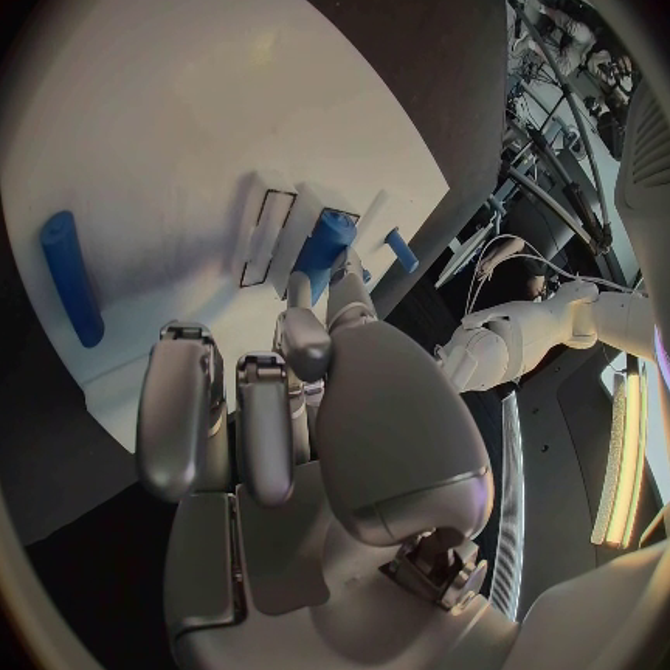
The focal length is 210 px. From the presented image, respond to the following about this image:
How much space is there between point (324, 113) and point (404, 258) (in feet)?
0.510

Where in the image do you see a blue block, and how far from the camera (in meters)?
(326,242), 0.121 meters

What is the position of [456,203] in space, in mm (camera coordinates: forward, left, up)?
(336, -237, 207)

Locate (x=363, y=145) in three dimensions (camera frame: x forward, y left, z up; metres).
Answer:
(0.114, -0.018, 0.099)

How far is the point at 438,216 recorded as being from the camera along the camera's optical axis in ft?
1.054

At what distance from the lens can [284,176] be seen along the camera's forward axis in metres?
0.099

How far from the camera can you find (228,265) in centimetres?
11.7

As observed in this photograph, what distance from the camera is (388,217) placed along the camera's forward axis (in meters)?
0.202

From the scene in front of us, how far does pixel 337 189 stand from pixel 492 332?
0.309 meters

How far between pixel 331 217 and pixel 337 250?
0.056 ft

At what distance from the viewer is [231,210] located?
92 mm

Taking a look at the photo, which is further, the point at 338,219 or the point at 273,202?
the point at 338,219

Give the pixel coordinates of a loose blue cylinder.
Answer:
[73,279]

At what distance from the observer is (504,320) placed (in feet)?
0.954

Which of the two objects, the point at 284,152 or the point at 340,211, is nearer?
the point at 284,152

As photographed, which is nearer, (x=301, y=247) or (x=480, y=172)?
(x=301, y=247)

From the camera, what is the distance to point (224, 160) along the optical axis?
0.235 ft

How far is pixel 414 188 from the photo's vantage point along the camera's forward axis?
0.194m
